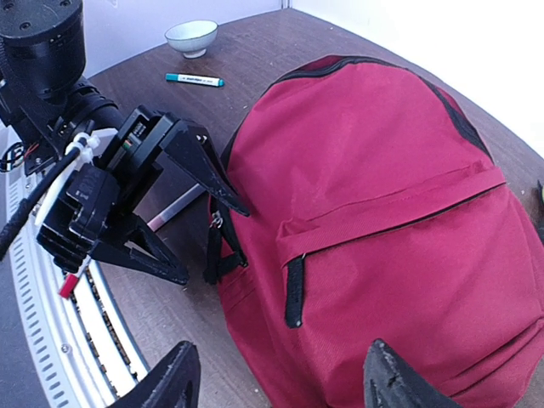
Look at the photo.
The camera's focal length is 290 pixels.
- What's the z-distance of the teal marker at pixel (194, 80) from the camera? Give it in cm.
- around 47.5 cm
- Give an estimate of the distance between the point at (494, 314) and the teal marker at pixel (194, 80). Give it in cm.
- around 54.0 cm
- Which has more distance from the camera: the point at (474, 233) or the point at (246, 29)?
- the point at (246, 29)
